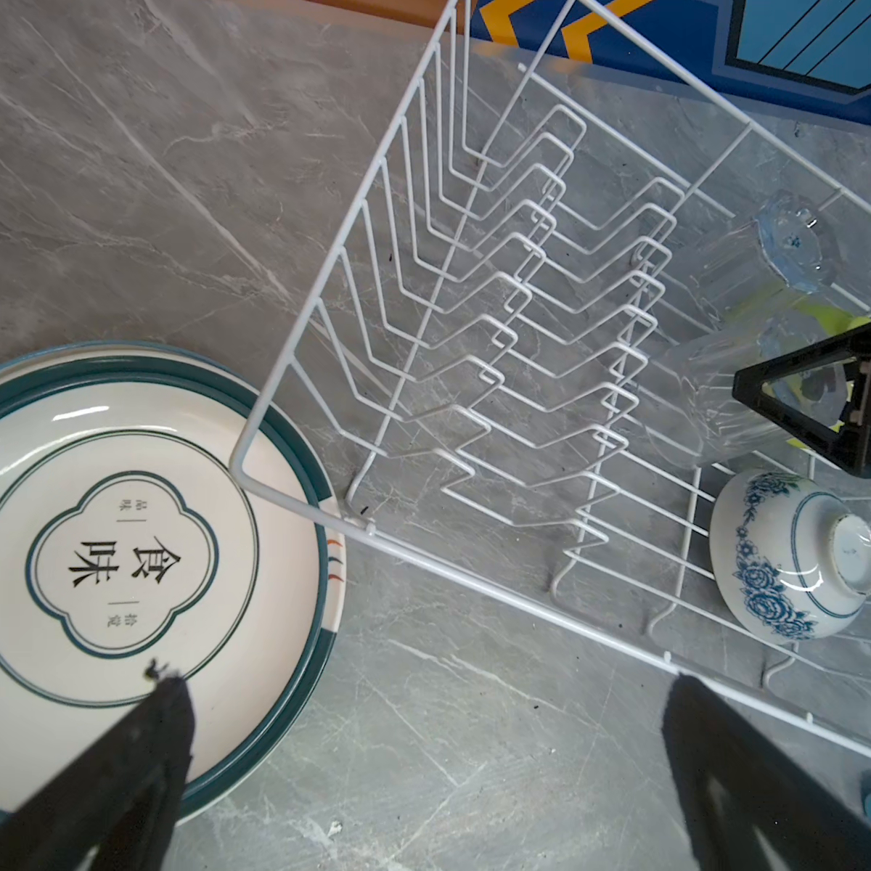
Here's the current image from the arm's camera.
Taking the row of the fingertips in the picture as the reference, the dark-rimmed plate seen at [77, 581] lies above it.
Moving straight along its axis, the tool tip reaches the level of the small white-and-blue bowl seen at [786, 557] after 7 inches.
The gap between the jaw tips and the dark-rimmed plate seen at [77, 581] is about 8 inches.
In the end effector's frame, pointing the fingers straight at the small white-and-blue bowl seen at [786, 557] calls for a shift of 9 inches to the right and 5 inches down.
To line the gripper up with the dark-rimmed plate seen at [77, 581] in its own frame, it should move 6 inches to the left and 3 inches down.
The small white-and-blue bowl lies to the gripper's right.
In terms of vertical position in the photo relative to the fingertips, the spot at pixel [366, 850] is further down.
